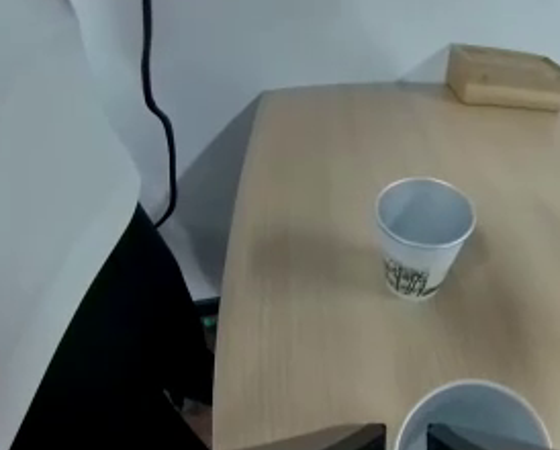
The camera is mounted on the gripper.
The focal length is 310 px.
nearer item, pixel (260, 166) vs pixel (164, 66): pixel (260, 166)
nearer item, pixel (499, 50) vs pixel (438, 164): pixel (438, 164)
nearer item, pixel (503, 82) vs pixel (424, 193): pixel (424, 193)
pixel (518, 56) z distance from camera: 47 cm
d(pixel (438, 164), pixel (260, 166)): 24 cm
distance from pixel (164, 66) to pixel (518, 56): 69 cm
